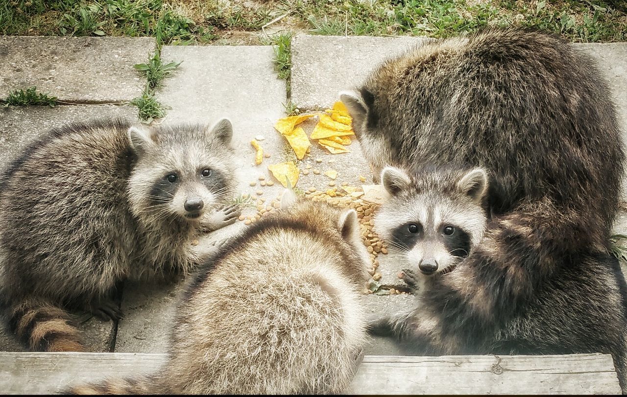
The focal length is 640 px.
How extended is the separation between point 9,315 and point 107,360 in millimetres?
995

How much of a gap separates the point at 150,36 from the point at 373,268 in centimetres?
319

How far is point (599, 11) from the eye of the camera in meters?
6.32

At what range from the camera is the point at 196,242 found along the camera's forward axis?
15.1 ft

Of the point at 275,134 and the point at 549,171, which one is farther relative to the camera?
the point at 275,134

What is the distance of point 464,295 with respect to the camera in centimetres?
327

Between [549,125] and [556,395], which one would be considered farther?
[549,125]

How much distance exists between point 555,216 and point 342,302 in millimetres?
1245

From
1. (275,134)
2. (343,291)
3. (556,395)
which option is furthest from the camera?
(275,134)

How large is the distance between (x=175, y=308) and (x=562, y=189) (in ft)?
7.37

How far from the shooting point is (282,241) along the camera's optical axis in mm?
3369

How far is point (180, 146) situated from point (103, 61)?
6.52ft

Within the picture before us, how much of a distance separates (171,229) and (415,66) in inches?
75.6

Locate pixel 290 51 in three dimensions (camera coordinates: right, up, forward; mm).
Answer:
(-209, 1325, 5715)

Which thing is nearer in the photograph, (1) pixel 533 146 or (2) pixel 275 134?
(1) pixel 533 146

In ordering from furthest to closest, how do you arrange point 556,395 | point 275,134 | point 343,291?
point 275,134
point 343,291
point 556,395

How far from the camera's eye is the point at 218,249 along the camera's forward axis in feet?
11.9

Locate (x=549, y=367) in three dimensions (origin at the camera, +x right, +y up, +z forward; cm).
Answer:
(106, -76, 286)

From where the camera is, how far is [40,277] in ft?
12.3

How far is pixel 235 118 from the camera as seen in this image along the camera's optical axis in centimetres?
522

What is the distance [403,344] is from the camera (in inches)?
143

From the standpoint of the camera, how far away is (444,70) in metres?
3.96

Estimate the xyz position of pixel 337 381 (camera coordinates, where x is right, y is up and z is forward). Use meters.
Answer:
(0.11, -0.83, 2.90)
